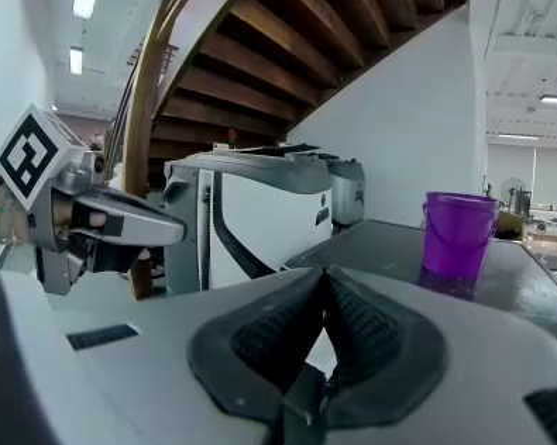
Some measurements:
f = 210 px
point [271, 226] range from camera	711mm
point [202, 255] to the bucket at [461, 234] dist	811mm
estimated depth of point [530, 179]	2978mm
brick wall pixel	can't see any brick wall
